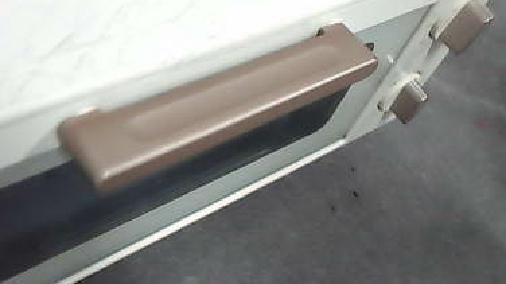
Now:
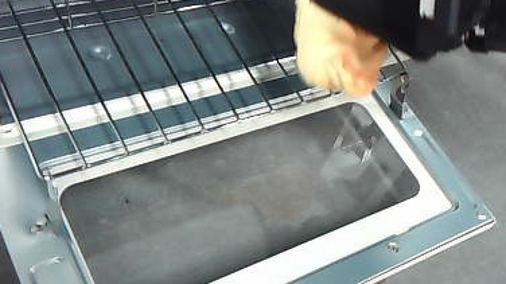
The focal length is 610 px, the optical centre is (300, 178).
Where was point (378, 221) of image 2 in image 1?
out of view
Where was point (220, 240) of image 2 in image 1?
out of view
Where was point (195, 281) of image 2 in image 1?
out of view
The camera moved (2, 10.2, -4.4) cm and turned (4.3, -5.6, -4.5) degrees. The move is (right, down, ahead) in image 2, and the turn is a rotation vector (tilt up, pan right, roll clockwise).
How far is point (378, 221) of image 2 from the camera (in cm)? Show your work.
Same point in image 1: out of view, so can't triangulate
Estimated depth ≈ 40.0 cm
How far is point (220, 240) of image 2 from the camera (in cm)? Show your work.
Same point in image 1: out of view, so can't triangulate
Estimated depth ≈ 40.4 cm
